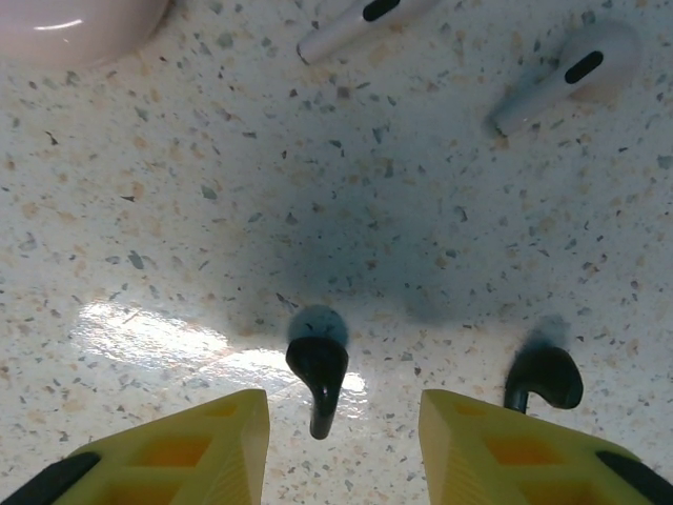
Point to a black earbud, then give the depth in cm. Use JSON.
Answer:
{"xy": [318, 368], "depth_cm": 10.5}

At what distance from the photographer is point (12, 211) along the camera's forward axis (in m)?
0.102

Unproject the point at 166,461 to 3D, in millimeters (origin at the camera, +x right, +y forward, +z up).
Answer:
(-30, 72, -36)

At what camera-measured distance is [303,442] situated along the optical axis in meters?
0.122

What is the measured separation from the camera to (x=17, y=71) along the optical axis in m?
0.093

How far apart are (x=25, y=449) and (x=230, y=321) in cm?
7.5

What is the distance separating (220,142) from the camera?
0.099m

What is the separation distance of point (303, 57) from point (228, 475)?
84 millimetres

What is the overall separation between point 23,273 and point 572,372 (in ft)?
0.472

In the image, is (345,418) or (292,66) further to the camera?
(345,418)

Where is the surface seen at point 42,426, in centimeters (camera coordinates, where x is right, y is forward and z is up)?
(-8.6, 11.8, -4.9)

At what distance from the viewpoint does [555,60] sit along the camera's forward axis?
9.6cm

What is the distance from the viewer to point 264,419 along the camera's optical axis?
8.9 cm

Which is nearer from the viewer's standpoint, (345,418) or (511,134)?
(511,134)

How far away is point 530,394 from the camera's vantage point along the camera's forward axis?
12.0 centimetres

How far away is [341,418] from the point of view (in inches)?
4.75

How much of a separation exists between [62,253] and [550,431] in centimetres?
11.7

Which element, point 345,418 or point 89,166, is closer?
point 89,166
